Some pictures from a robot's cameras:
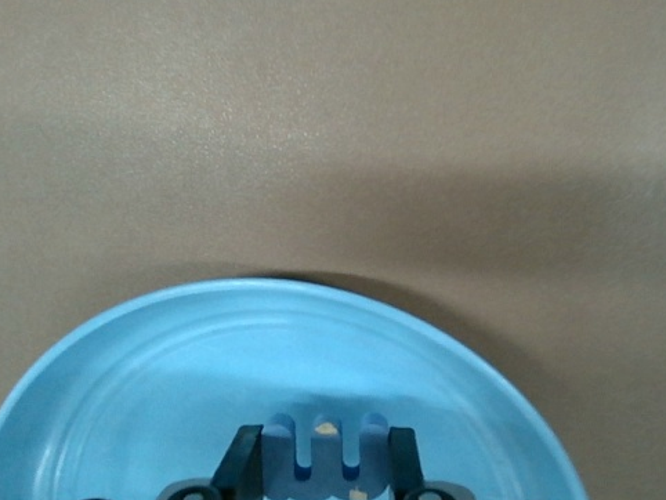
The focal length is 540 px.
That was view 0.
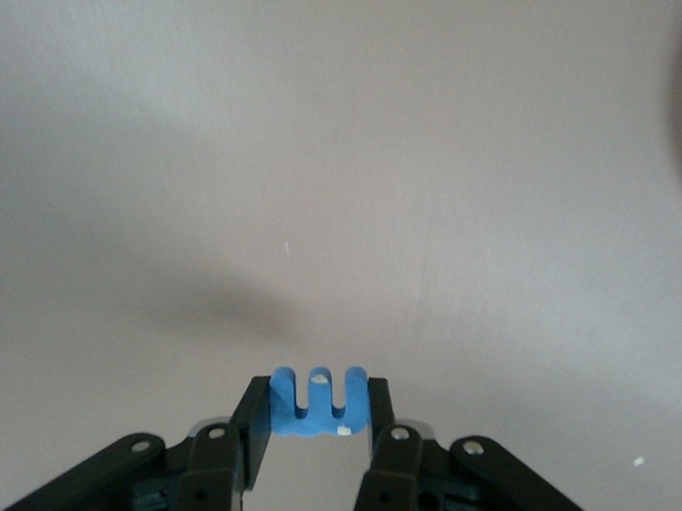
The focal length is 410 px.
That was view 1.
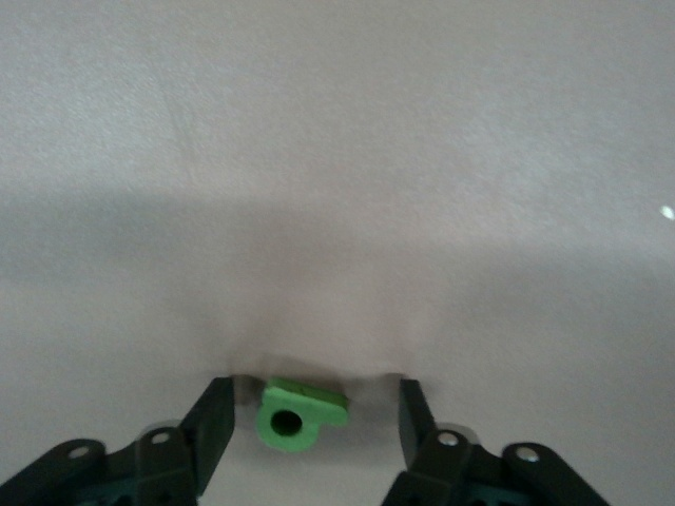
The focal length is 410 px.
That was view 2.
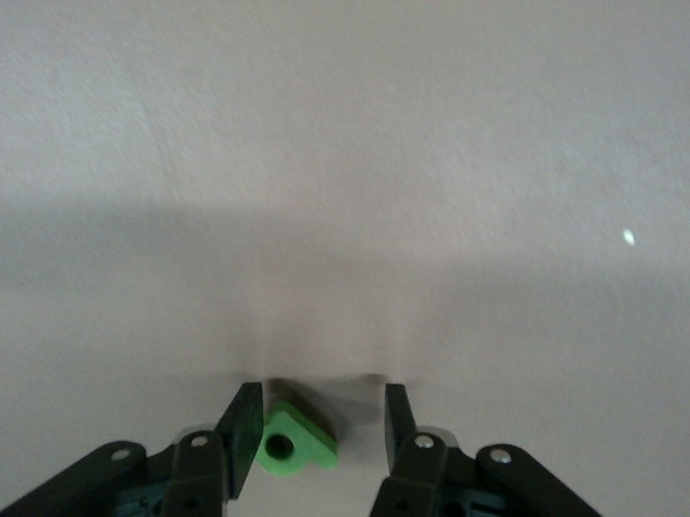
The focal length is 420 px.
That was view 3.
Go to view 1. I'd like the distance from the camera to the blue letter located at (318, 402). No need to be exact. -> Maybe 15 cm.
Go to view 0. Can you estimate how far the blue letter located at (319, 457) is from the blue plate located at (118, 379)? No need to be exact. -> roughly 8 cm
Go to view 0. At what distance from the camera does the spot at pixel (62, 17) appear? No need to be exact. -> Around 17 cm.
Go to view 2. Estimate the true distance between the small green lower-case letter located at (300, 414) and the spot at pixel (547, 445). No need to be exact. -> ~10 cm
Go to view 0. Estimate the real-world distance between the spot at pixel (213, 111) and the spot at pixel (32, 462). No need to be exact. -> The distance is about 13 cm.
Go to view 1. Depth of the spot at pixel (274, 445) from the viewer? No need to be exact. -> Roughly 24 cm from the viewpoint.
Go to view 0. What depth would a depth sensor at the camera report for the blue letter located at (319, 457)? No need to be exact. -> 15 cm, roughly.
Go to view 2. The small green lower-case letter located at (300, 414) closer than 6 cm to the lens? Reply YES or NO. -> NO
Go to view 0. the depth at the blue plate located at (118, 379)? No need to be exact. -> Depth: 18 cm.
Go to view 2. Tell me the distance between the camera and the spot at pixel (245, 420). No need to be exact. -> I'd estimate 16 cm.
